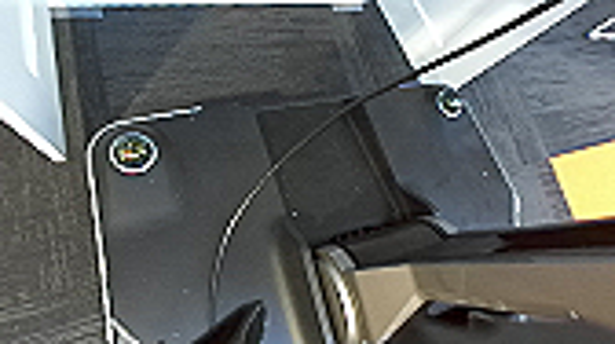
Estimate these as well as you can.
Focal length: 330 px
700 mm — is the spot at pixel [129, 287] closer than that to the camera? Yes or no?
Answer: Yes
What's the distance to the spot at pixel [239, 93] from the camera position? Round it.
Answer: Approx. 79 cm
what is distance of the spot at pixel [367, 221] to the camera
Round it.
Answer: Approx. 51 cm
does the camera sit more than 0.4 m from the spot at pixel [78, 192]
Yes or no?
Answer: Yes
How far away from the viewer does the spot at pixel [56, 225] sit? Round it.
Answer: Approx. 60 cm
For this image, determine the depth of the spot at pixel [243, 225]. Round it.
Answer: Approx. 43 cm
